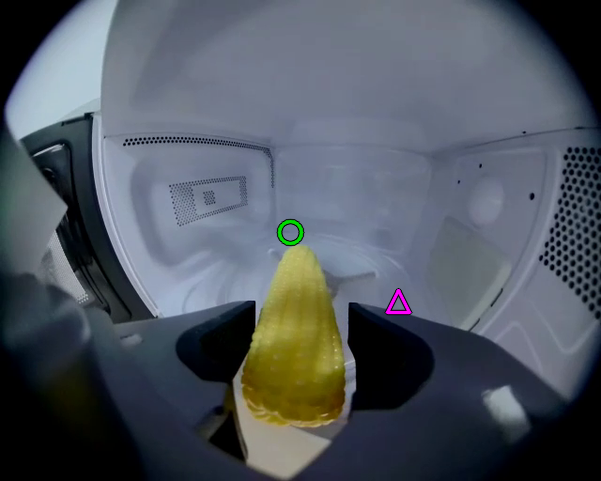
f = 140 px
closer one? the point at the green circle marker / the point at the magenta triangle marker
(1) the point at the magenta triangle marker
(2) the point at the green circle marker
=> (1) the point at the magenta triangle marker
